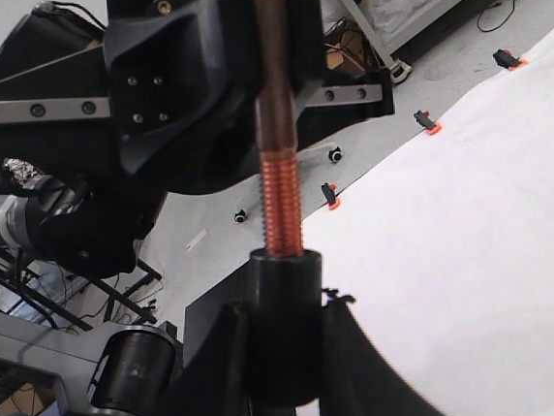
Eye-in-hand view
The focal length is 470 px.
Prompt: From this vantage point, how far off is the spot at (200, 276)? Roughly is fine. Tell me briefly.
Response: Somewhere near 2.3 m.

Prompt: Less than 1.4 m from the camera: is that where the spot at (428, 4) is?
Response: no

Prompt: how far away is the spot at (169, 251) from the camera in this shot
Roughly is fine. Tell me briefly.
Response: About 2.7 m.

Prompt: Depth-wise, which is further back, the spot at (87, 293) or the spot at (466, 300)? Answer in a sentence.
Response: That would be the spot at (87, 293).

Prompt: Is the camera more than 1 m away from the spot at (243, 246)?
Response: yes

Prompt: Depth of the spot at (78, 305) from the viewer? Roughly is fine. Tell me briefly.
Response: 3.1 m or so.

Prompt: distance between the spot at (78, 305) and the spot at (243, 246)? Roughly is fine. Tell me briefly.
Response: Straight line: 1.5 m.

